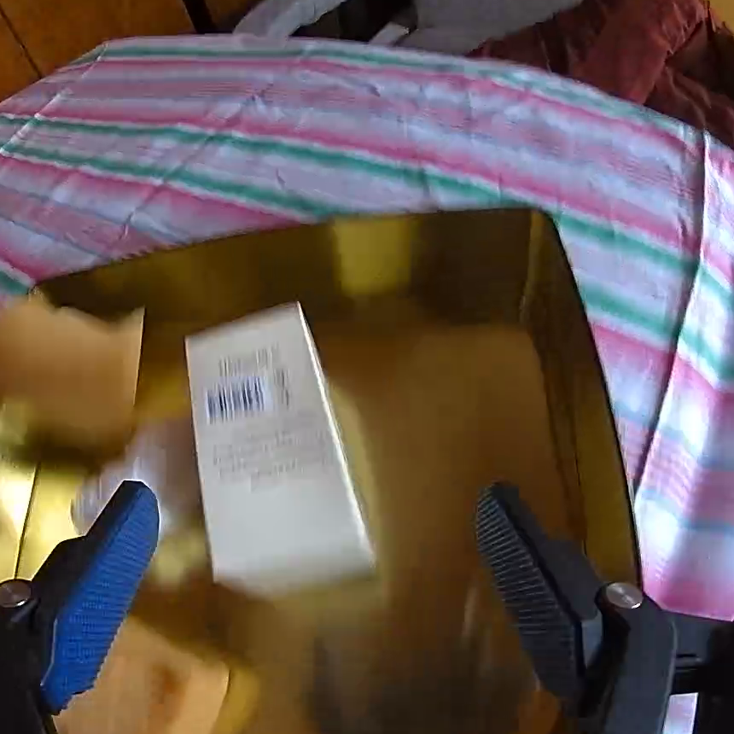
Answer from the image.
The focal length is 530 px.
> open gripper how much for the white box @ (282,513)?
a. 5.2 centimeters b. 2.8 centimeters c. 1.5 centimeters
a.
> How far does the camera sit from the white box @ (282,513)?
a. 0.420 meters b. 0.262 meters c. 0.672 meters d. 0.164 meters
d.
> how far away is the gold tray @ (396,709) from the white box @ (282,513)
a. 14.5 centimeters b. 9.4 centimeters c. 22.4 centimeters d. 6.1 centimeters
b.
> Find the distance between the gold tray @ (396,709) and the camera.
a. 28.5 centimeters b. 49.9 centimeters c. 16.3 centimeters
c.
